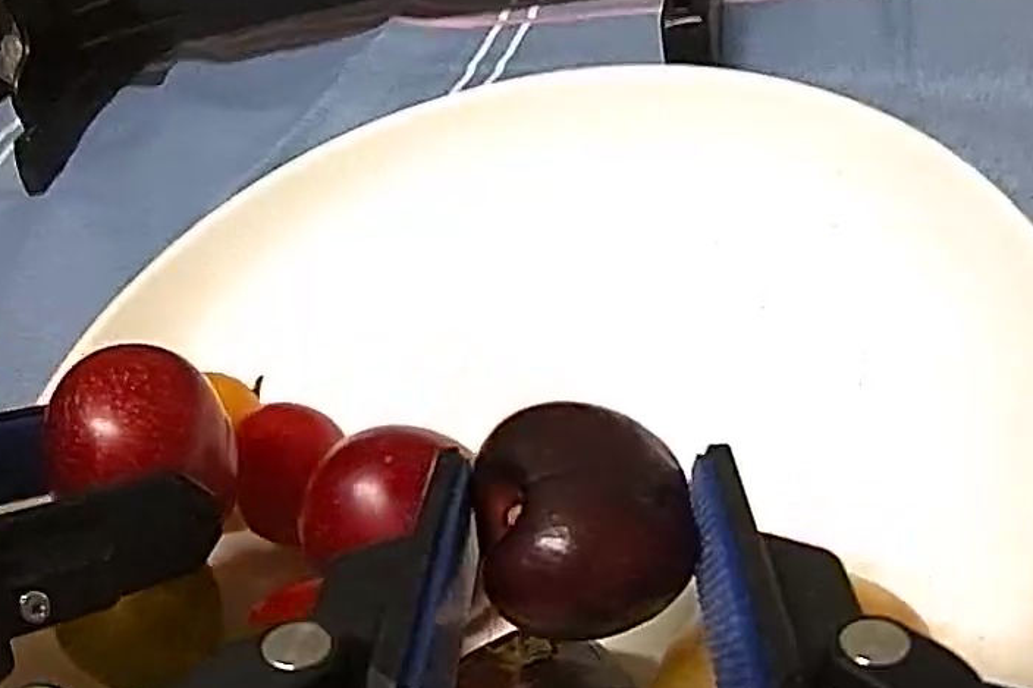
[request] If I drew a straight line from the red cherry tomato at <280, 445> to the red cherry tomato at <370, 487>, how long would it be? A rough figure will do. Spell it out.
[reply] Four centimetres.
